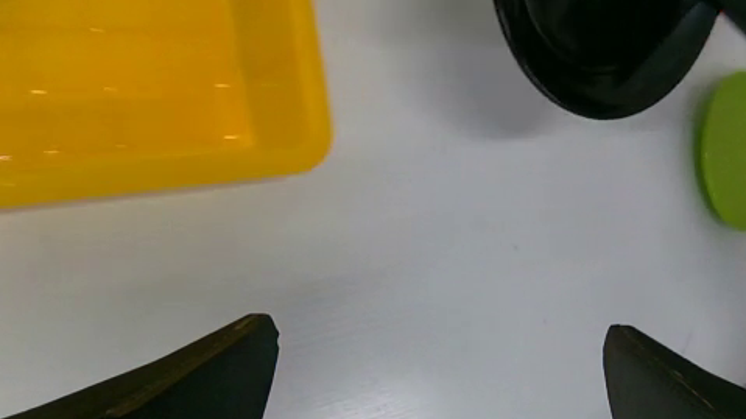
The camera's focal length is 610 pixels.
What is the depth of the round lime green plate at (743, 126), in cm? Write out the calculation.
True size: about 14.9 cm
Opposite edges: (742, 72), (742, 229)
Size in the image = 229 - 72 = 157 px
Depth = focal length * true size / size in the image = 610 * 14.9 / 157 = 57.9 cm
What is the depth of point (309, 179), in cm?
32.8
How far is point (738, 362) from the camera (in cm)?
61.4
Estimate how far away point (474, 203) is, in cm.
39.8
